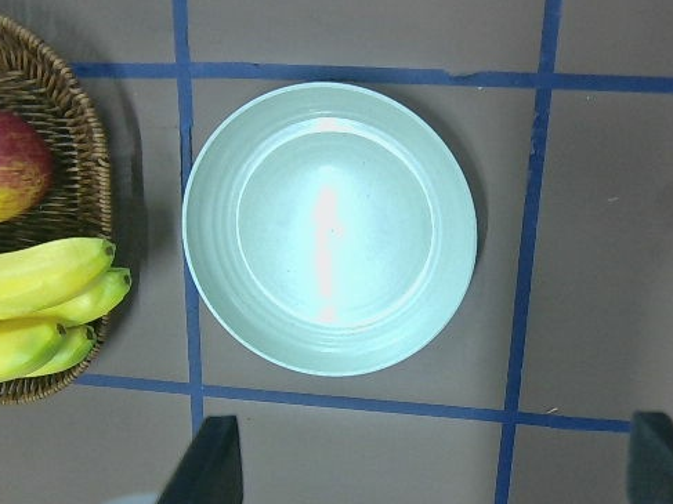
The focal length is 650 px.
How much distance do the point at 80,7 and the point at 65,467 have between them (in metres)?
0.36

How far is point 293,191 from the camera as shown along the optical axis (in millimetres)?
443

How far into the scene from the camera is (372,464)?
49.0 centimetres

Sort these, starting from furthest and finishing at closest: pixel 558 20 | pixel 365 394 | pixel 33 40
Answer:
pixel 365 394
pixel 33 40
pixel 558 20

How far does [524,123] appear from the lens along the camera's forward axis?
0.41 metres

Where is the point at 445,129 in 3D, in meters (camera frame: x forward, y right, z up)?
(0.422, 0.072, 0.081)

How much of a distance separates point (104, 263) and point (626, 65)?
0.34m

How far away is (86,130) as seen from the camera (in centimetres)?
43.9

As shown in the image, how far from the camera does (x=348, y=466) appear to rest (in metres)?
0.49

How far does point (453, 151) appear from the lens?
1.391ft

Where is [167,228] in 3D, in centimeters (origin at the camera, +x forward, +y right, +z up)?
(47.5, -12.0, 1.7)

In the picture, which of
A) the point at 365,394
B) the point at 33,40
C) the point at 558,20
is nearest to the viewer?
the point at 558,20

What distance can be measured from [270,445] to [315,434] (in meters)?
0.04

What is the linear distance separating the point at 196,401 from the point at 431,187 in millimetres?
247

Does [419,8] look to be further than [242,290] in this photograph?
No

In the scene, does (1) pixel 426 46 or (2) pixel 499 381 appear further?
(2) pixel 499 381

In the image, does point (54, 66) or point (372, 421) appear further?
point (372, 421)

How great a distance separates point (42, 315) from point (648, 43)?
1.363ft

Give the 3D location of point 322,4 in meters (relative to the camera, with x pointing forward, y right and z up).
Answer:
(0.419, -0.008, 0.158)

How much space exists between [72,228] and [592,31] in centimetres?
37.6

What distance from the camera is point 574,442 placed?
455mm

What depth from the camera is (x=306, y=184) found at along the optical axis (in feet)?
1.45

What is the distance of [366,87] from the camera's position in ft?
1.40
